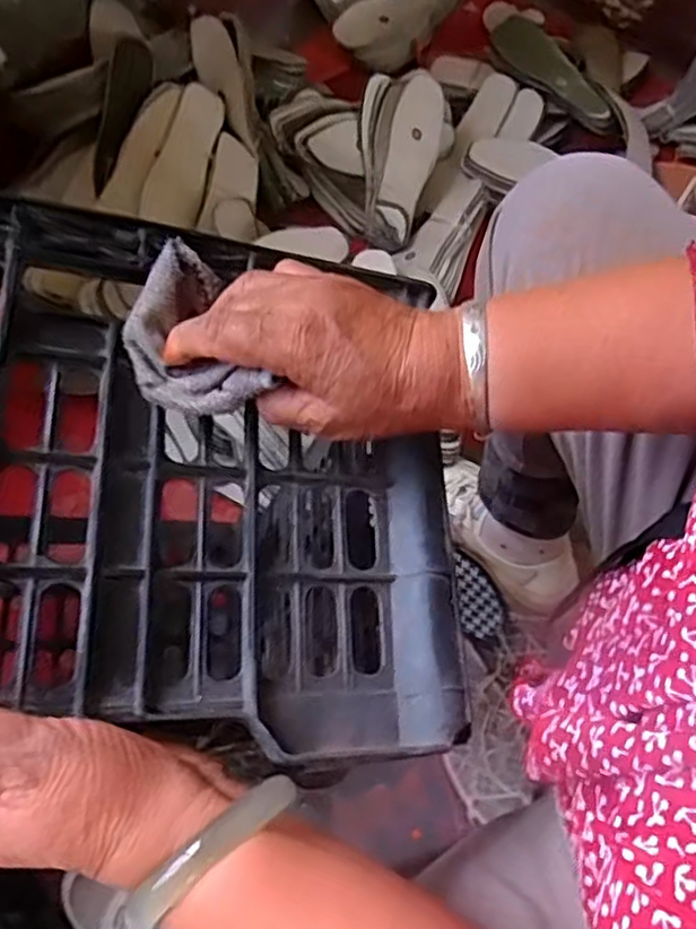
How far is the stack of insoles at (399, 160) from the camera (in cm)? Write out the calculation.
Opposite edges: (405, 75), (405, 245)
Real size ≈ 22.6 cm
Size in pixels = 245 - 75 = 170 px
Focal length ≈ 730 px
Depth = focal length × real size / size in pixels = 730 × 22.6 / 170 = 97.0 cm
